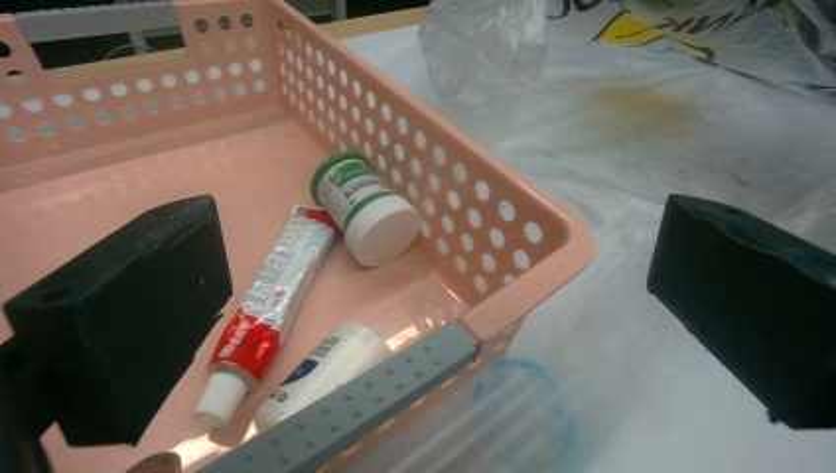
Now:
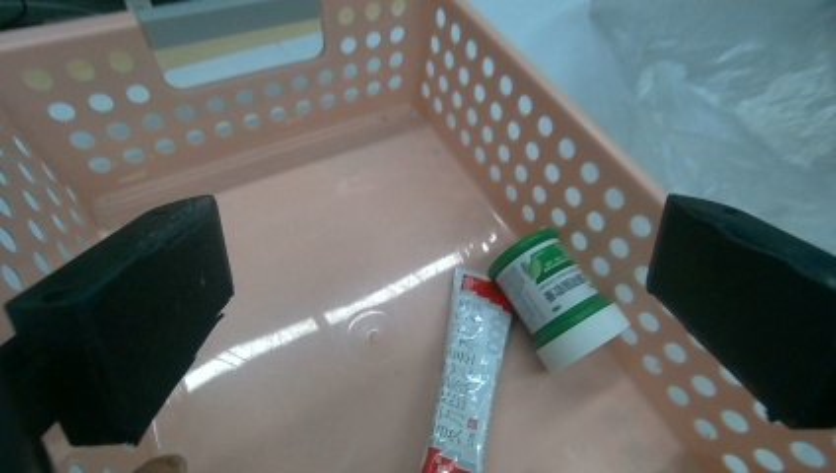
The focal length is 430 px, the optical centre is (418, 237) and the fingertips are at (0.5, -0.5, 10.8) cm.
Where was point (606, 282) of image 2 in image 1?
[402, 187]
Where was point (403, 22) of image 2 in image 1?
[254, 33]
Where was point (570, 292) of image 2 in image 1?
[363, 189]
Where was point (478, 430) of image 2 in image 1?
[283, 297]
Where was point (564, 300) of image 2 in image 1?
[358, 195]
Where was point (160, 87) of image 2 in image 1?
[37, 74]
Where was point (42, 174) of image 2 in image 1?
out of view
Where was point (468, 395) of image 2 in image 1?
[280, 276]
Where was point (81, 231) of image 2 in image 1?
out of view
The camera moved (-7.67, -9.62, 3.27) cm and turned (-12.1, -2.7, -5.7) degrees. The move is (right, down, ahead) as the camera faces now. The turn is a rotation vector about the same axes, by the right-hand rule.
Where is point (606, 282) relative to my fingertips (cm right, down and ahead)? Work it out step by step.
Match in image 1: (402, 187)
Lens distortion: small
Corrected for the turn = (402, 187) rotated by (12.1, 2.7, 5.7) degrees = (432, 91)
Parallax in y = 91 - 282 = -191 px
Pixels from centre = 91 - 237 = -146 px
Depth = (focal length * move down - pixels from centre * move ahead) / parallax = (430 * (-9.62) - (-146) * 3.27) / (-191) = (-4136.6 - (-477.42)) / (-191) = -3659.18 / (-191) = 19.2 cm
Right of the camera = (x - centre x) * depth / focal length = (606 - 418) * 19.2 / 430 = 8.4 cm
Down from the camera = (y - centre y) * depth / focal length = (282 - 237) * 19.2 / 430 = 2.0 cm
Offset = (right, down, depth) - fingertips = (8.4, 2.0, 19.2) - (0.5, -0.5, 10.8) = (7.9, 2.5, 8.4) cm
Between the fingers? no
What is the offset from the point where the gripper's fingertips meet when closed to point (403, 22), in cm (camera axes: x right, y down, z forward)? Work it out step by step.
Match in image 1: (254, 33)
Lens distortion: small
Corrected for the turn = (254, 33) rotated by (12.1, 2.7, 5.7) degrees = (284, -105)
Parallax in y = -105 - 22 = -127 px
Pixels from centre = -105 - 237 = -342 px
Depth = (focal length * move down - pixels from centre * move ahead) / parallax = (430 * (-9.62) - (-342) * 3.27) / (-127) = (-4136.6 - (-1118.34)) / (-127) = -3018.26 / (-127) = 23.8 cm
Right of the camera = (x - centre x) * depth / focal length = (403 - 418) * 23.8 / 430 = -0.8 cm
Down from the camera = (y - centre y) * depth / focal length = (22 - 237) * 23.8 / 430 = -11.9 cm
Offset = (right, down, depth) - fingertips = (-0.8, -11.9, 23.8) - (0.5, -0.5, 10.8) = (-1.3, -11.4, 13.0) cm
Between the fingers? no
